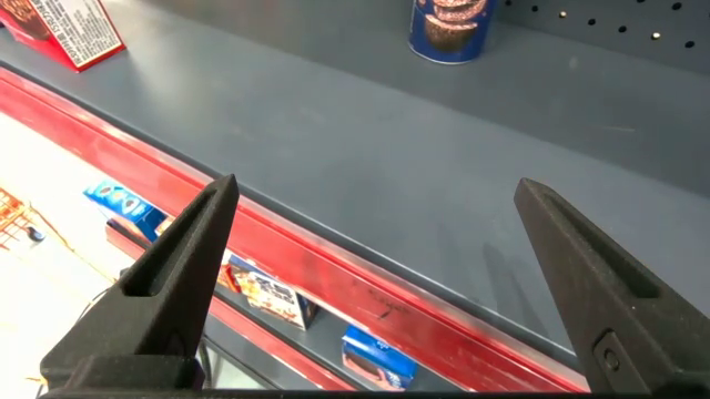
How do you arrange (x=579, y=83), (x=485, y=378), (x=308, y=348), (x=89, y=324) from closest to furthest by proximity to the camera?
(x=89, y=324)
(x=485, y=378)
(x=579, y=83)
(x=308, y=348)

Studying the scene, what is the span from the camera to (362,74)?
0.297m

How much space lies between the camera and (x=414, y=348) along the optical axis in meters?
0.198

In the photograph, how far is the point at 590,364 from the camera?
0.086 metres

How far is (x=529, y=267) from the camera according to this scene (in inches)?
7.58

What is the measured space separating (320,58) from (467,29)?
0.124 m

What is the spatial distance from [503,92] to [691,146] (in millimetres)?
129

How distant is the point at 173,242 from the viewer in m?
0.090

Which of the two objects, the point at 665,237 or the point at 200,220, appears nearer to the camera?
the point at 200,220

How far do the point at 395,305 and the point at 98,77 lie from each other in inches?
11.65

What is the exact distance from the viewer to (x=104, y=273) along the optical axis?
3.960 ft

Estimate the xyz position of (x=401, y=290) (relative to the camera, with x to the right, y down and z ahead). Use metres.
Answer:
(0.024, 0.047, 0.187)

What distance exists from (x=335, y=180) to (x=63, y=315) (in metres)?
1.365

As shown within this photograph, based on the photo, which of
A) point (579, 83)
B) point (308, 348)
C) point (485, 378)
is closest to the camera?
point (485, 378)

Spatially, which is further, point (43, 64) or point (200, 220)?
point (43, 64)

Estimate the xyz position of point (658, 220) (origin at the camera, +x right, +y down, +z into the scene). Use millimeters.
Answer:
(177, 12, 210)

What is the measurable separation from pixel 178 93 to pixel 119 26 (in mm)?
138

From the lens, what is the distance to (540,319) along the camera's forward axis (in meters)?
0.176

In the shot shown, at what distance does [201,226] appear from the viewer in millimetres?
94

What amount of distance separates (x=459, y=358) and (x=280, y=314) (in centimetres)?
42.2

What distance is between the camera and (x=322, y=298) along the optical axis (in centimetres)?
21.7

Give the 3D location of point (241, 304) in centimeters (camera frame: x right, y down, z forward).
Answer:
(-18.7, 17.4, 59.9)

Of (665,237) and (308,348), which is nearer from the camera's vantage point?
(665,237)
